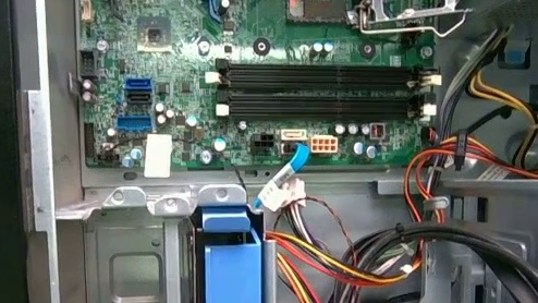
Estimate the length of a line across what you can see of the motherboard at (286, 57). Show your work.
Physical size ≈ 24.1 cm
Edge pixels: (80, 57), (432, 57)
Apparent size = 432 - 80 = 352 px
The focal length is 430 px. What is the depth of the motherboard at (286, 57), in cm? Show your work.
Depth = focal length × physical size / apparent size = 430 × 24.1 / 352 = 29.4 cm
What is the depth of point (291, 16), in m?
0.288
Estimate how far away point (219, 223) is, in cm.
14.9
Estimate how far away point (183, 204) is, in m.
0.151
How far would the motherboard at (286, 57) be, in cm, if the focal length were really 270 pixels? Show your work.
Depth = focal length × physical size / apparent size = 270 × 24.1 / 352 = 18.5 cm
